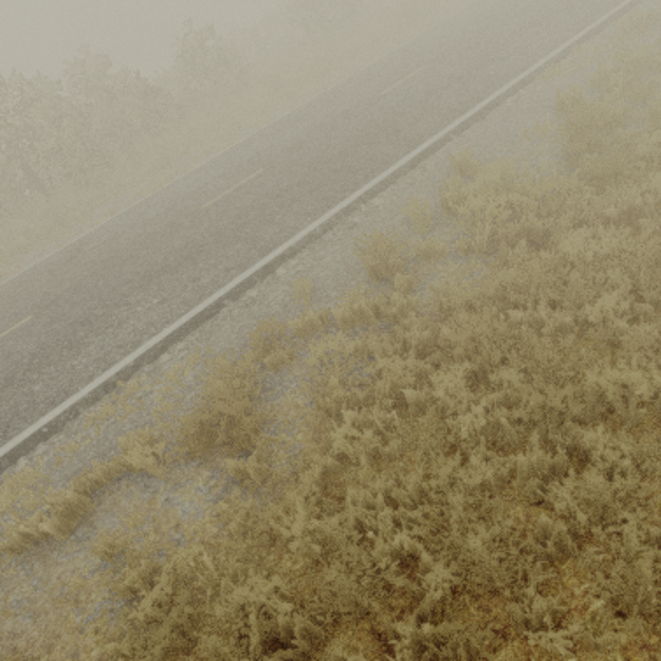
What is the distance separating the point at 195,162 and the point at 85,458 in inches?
460

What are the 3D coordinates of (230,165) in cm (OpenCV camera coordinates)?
(-249, -405, 1464)

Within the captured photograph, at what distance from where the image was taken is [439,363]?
253 inches

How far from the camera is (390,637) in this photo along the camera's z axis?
3973 millimetres

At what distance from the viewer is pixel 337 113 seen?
49.4 feet

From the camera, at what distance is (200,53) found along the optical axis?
2237cm

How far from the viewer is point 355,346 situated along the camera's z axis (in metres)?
6.65

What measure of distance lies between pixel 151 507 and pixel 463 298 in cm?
415

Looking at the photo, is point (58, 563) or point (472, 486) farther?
point (58, 563)

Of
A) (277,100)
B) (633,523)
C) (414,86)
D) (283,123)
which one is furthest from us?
(277,100)

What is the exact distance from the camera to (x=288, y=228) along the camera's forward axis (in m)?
10.3

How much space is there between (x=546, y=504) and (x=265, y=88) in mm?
20032

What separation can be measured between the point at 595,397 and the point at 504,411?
2.60ft

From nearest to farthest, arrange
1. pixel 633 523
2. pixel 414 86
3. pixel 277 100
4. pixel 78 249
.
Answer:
pixel 633 523 < pixel 78 249 < pixel 414 86 < pixel 277 100

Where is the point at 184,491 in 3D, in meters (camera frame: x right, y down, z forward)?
(-1.56, 1.75, 5.93)

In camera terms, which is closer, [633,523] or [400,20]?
[633,523]

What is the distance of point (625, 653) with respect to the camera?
11.4ft

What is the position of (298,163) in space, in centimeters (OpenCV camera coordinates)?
(-68, -358, 1276)

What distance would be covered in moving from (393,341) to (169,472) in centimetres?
298

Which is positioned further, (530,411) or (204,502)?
(204,502)

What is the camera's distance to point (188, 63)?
75.0 feet

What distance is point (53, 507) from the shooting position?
589cm
